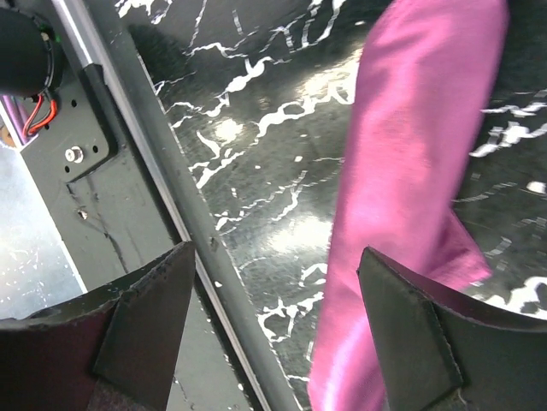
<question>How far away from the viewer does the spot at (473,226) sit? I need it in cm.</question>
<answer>19.1cm or so.</answer>
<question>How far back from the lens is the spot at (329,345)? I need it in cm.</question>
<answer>Around 19.1cm.</answer>
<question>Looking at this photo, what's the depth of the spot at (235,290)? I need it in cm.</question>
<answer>Around 28.1cm.</answer>
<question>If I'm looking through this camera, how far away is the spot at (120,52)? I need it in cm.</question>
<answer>I'd estimate 25.7cm.</answer>
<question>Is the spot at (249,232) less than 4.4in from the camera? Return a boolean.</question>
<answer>false</answer>
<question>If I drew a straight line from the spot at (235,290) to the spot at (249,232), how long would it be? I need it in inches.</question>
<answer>Just about 2.5in.</answer>
